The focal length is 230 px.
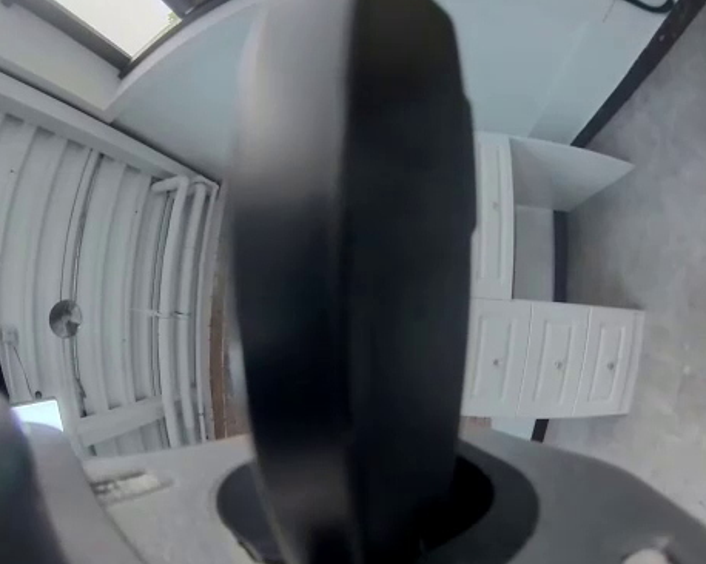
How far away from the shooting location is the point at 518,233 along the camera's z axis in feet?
3.83

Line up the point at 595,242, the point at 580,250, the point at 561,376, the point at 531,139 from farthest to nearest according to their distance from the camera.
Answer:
the point at 580,250 > the point at 595,242 > the point at 531,139 > the point at 561,376

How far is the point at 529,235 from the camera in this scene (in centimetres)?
114.8

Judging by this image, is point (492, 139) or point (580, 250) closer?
point (492, 139)

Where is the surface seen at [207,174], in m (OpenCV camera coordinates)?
(-1.278, -0.934, 1.826)

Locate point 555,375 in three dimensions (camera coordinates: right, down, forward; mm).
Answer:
(654, 300, 560)

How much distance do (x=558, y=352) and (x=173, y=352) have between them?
225.5 cm

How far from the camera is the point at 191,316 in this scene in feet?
5.54

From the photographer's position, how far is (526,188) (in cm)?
96.0

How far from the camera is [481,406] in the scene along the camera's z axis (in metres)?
0.63

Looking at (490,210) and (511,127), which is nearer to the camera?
(490,210)

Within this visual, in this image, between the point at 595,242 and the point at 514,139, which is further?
the point at 595,242

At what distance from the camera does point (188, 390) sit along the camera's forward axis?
1.55 metres

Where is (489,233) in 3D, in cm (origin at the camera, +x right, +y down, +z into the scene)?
(43.0, -16.1, 66.5)

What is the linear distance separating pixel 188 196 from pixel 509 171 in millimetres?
2092

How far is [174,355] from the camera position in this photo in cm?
154.3

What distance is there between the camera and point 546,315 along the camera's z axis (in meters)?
0.59

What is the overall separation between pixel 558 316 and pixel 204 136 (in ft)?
7.00

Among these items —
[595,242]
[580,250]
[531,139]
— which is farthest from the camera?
[580,250]

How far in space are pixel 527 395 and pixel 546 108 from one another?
1.23 metres

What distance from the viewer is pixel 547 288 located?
1093mm

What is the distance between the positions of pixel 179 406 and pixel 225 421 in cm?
40.6

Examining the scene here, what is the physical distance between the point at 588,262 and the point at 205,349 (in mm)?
2687
